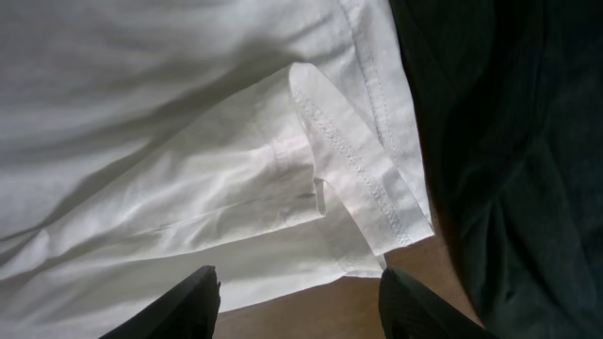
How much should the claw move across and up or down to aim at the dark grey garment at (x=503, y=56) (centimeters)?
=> Right 9.3 cm, up 6.0 cm.
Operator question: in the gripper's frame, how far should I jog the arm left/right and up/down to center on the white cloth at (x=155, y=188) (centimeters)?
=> Left 9.4 cm, down 2.4 cm.
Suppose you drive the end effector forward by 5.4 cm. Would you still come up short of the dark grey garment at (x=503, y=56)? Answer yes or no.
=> Yes.
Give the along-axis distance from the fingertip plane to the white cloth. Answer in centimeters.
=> 10.4 cm.
